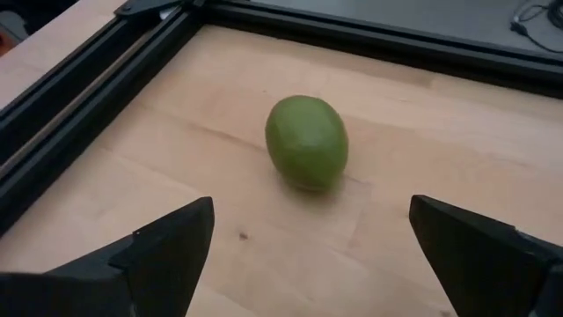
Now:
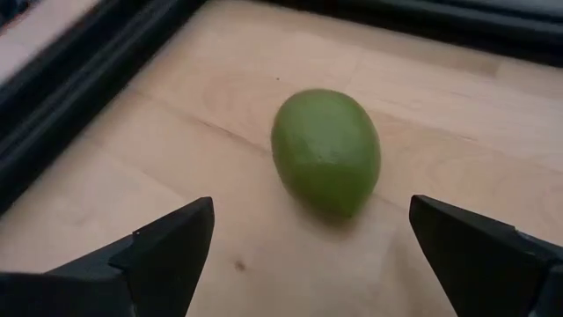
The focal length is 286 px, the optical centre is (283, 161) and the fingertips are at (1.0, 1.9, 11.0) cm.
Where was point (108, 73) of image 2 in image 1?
[118, 87]
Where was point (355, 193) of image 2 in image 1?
[331, 168]
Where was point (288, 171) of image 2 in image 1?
[278, 154]
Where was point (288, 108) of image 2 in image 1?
[279, 108]
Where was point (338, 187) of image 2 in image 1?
[318, 164]
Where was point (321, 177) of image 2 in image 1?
[306, 156]
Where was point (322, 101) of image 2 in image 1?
[304, 103]
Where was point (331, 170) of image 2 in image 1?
[312, 151]
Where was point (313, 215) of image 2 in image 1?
[299, 190]
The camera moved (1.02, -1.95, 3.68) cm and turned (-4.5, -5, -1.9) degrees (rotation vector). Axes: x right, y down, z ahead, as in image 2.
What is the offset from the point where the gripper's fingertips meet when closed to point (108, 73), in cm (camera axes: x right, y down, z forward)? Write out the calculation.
Match in image 1: (118, 87)
Lens distortion: small
Corrected for the turn = (118, 87) rotated by (4.5, 5, 1.9) degrees = (149, 61)
Parallax in x = 149 - 108 = 41 px
Pixels from centre = 149 - 283 = -134 px
Depth = (focal length · move right - pixels from centre · move ahead) / parallax = (286 · 1.02 - (-134) · 3.68) / 41 = (291.72 - (-493.12)) / 41 = 784.84 / 41 = 19.1 cm
Right of the camera = (x - centre x) · depth / focal length = (108 - 283) · 19.1 / 286 = -11.7 cm
Down from the camera = (y - centre y) · depth / focal length = (73 - 161) · 19.1 / 286 = -5.9 cm
Offset = (right, down, depth) - fingertips = (-11.7, -5.9, 19.1) - (1.0, 1.9, 11.0) = (-12.7, -7.8, 8.1) cm
If I closed now, would that point be between the fingertips? no
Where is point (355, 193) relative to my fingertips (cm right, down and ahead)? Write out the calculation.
Match in image 1: (331, 168)
Lens distortion: small
Corrected for the turn = (331, 168) rotated by (4.5, 5, 1.9) degrees = (357, 147)
Parallax in y = 147 - 193 = -46 px
Pixels from centre = 147 - 161 = -14 px
Depth = (focal length · move down - pixels from centre · move ahead) / parallax = (286 · (-1.95) - (-14) · 3.68) / (-46) = (-557.7 - (-51.52)) / (-46) = -506.18 / (-46) = 11.0 cm
Right of the camera = (x - centre x) · depth / focal length = (355 - 283) · 11.0 / 286 = 2.8 cm
Down from the camera = (y - centre y) · depth / focal length = (193 - 161) · 11.0 / 286 = 1.2 cm
Offset = (right, down, depth) - fingertips = (2.8, 1.2, 11.0) - (1.0, 1.9, 11.0) = (1.8, -0.7, 0.0) cm
If I closed now, would that point be between the fingertips? yes
